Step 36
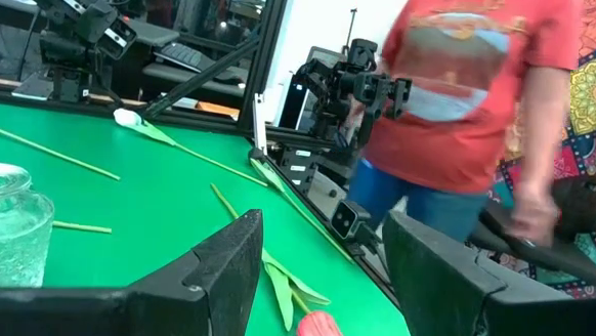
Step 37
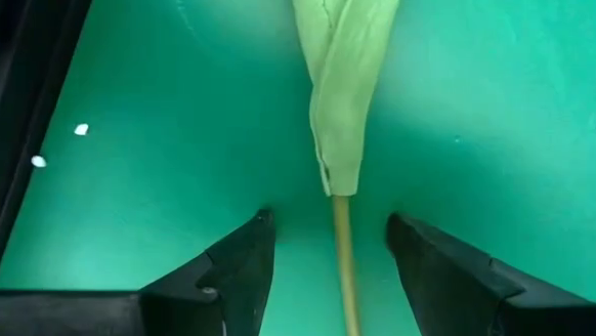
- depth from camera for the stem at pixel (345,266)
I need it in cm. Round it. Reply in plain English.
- The range from the camera to the stem at pixel (345,266) is 11 cm.
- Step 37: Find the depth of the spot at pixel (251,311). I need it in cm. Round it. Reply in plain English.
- The spot at pixel (251,311) lies at roughly 8 cm from the camera.
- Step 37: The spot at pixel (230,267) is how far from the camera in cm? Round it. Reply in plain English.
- The distance from the camera to the spot at pixel (230,267) is 7 cm.
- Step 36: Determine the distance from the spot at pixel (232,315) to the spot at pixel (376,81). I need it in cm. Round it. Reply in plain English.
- The straight-line distance between the spot at pixel (232,315) and the spot at pixel (376,81) is 49 cm.
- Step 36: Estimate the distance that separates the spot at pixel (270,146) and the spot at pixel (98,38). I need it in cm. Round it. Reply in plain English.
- The real-world distance between the spot at pixel (270,146) and the spot at pixel (98,38) is approximately 47 cm.
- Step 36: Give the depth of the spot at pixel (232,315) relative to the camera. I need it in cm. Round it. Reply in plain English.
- The image puts the spot at pixel (232,315) at a depth of 7 cm.
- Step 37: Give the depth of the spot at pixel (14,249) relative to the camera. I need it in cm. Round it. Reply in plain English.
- The camera sees the spot at pixel (14,249) at a depth of 11 cm.
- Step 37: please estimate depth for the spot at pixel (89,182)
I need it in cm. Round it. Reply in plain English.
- Looking through the camera, the spot at pixel (89,182) is about 11 cm away.
